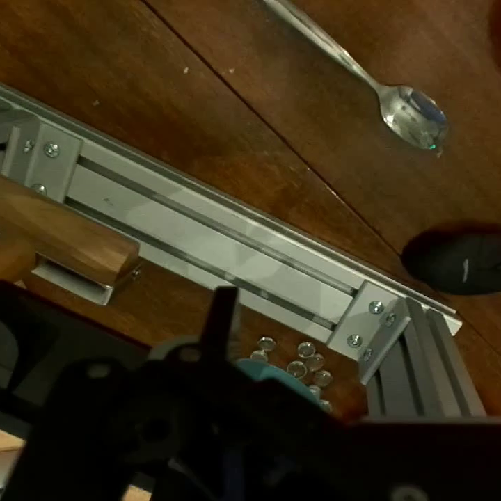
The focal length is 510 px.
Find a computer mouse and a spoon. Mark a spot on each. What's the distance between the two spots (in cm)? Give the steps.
Computer mouse: pixel (467, 261), depth ~ 45.7 cm
Spoon: pixel (415, 119), depth ~ 42.9 cm
Difference across the image ~ 13.2 cm
Depth difference = 45.7 - 42.9 = 2.8 cm
Distance = sqrt(difference across the image**2 + depth difference**2) = sqrt(13.2**2 + 2.8**2) = 13.5 cm
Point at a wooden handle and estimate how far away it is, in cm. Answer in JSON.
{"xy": [83, 245], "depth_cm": 32.3}
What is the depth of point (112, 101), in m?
0.459
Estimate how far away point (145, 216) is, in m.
0.453
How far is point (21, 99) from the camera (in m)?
0.445
